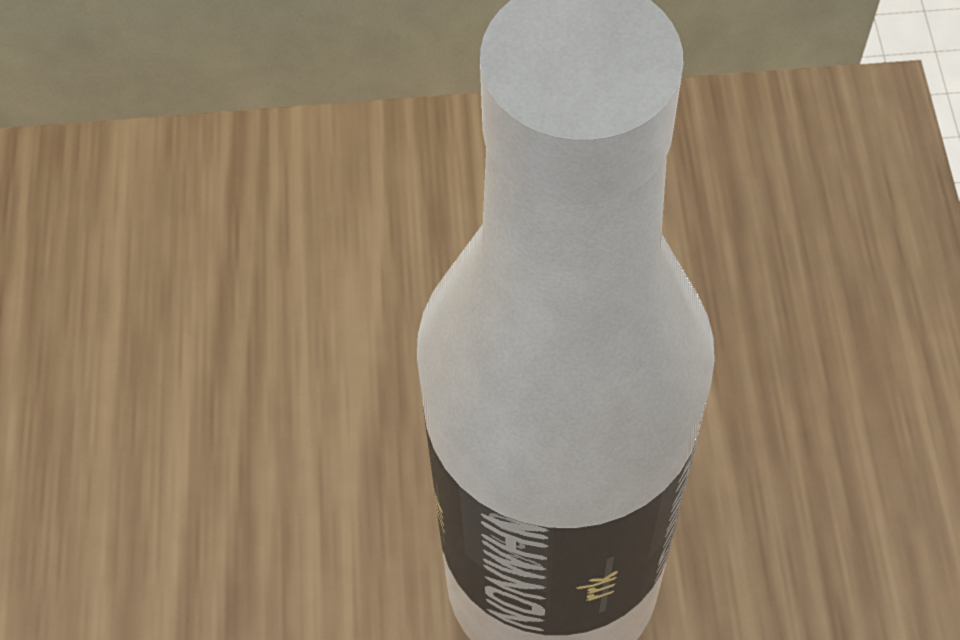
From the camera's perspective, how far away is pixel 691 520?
1.417ft

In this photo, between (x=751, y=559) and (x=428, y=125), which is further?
(x=428, y=125)

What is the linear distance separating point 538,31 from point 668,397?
8.7 cm

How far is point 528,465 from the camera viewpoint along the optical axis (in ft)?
0.943

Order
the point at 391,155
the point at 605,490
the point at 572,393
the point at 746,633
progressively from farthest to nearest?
the point at 391,155 > the point at 746,633 > the point at 605,490 > the point at 572,393

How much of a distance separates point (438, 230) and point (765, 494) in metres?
0.132

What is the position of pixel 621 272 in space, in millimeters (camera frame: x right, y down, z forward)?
(24, -8, 252)

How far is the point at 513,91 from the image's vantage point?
22.0 cm

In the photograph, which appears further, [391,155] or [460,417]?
[391,155]

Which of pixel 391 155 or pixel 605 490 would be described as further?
pixel 391 155

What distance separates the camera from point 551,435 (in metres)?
0.281

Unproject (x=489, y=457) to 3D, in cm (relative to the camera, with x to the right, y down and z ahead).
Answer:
(0.2, 2.7, 29.1)

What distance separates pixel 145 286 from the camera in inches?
18.63

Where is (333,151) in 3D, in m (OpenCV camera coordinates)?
(-0.048, -0.056, 0.496)

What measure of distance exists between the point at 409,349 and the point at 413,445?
32 millimetres

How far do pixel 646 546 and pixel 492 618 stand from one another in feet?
0.192

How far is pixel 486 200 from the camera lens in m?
0.251

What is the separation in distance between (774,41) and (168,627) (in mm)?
339

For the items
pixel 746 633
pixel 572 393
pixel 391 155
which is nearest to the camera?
pixel 572 393

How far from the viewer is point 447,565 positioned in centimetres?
38.8

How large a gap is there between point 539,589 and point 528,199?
5.41 inches

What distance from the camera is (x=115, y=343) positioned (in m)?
0.464

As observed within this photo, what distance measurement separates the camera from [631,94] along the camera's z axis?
21.9cm
